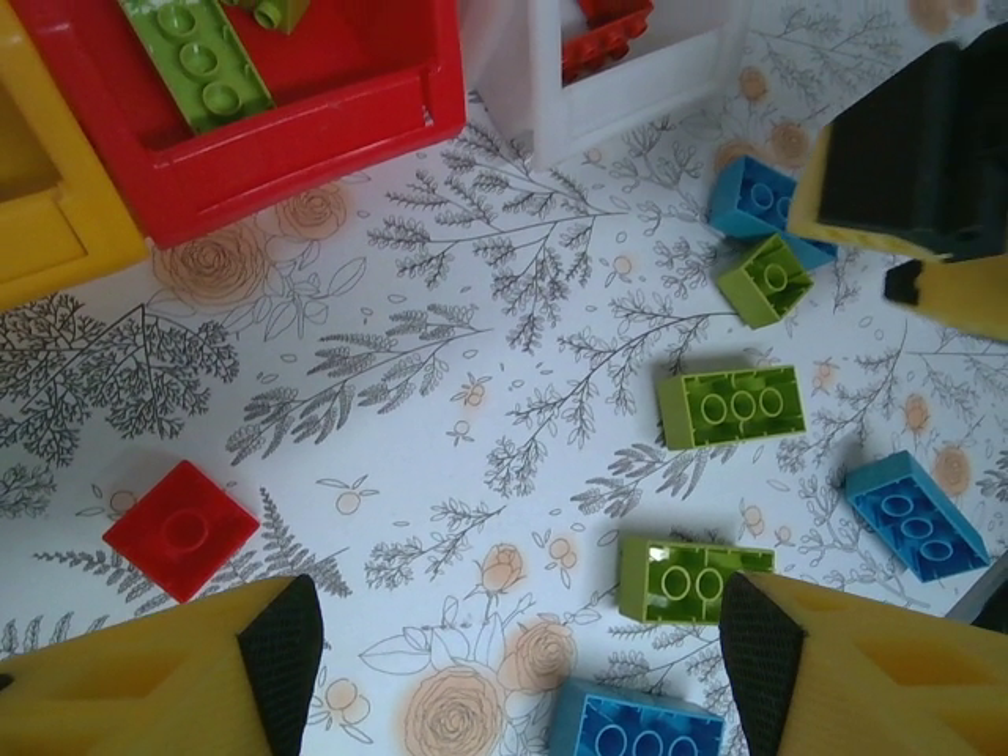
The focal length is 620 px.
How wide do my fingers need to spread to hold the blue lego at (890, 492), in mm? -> 36 millimeters
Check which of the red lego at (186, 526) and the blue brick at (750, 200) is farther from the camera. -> the blue brick
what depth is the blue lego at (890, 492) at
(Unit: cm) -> 28.9 centimeters
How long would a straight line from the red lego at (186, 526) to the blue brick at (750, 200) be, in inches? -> 10.7 inches
